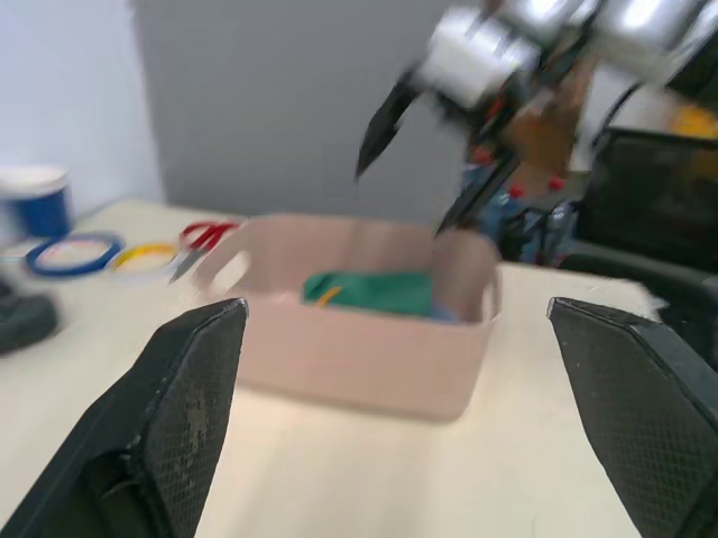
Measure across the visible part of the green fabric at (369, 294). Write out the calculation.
Physical span ≈ 12.0 cm
Edges: (304, 294), (431, 294)
Span in the image = 431 - 304 = 127 px
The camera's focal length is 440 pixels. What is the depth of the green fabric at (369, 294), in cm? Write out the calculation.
Depth = focal length · physical span / span in the image = 440 · 12.0 / 127 = 41.6 cm
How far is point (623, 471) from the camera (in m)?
0.074
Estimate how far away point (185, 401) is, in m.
0.066
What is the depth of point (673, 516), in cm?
6.3
